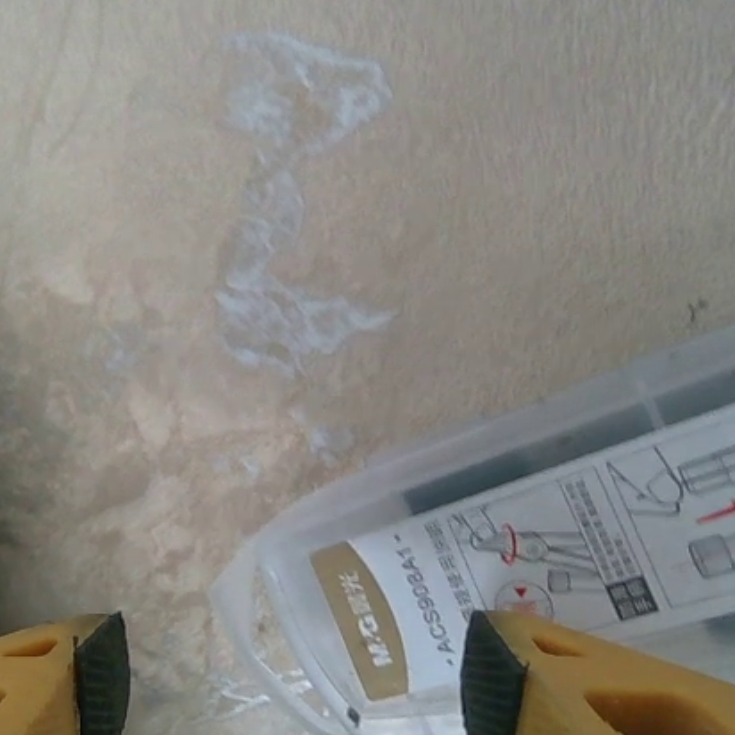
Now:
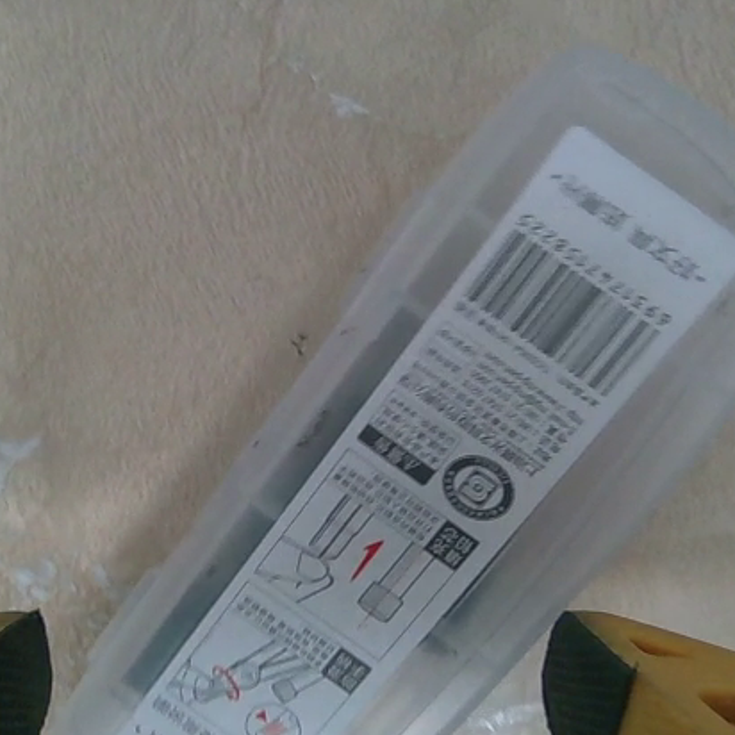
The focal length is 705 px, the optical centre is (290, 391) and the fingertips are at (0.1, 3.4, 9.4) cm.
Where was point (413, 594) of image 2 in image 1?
out of view
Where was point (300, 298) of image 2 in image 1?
[717, 265]
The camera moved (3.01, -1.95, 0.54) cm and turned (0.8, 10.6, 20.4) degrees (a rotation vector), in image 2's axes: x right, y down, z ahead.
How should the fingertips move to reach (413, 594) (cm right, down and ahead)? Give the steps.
In image 1: out of view, so can't triangulate
Depth ≈ 9.5 cm
Right of the camera = (x - centre x) × depth / focal length = (413 - 290) × 9.5 / 705 = 1.7 cm
Down from the camera = (y - centre y) × depth / focal length = (594 - 391) × 9.5 / 705 = 2.7 cm
Offset = (right, down, depth) - fingertips = (1.7, 2.7, 9.5) - (0.1, 3.4, 9.4) = (1.6, -0.7, 0.1) cm
Would closing now pinch that exact spot? yes
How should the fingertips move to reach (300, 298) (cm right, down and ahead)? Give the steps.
In image 1: (717, 265)
Lens distortion: small
Corrected for the turn = (717, 265) rotated by (-0.8, -10.6, -20.4) degrees = (496, 177)
Parallax in x = 496 - 300 = 196 px
Pixels from centre = 496 - 290 = 206 px
Depth = (focal length × move right - pixels from centre × move ahead) / parallax = (705 × 3.01 - 206 × 0.54) / 196 = (2122.05 - 111.24) / 196 = 2010.81 / 196 = 10.3 cm
Right of the camera = (x - centre x) × depth / focal length = (300 - 290) × 10.3 / 705 = 0.1 cm
Down from the camera = (y - centre y) × depth / focal length = (298 - 391) × 10.3 / 705 = -1.4 cm
Offset = (right, down, depth) - fingertips = (0.1, -1.4, 10.3) - (0.1, 3.4, 9.4) = (0.0, -4.8, 0.9) cm
Would closing now pinch that exact spot? no
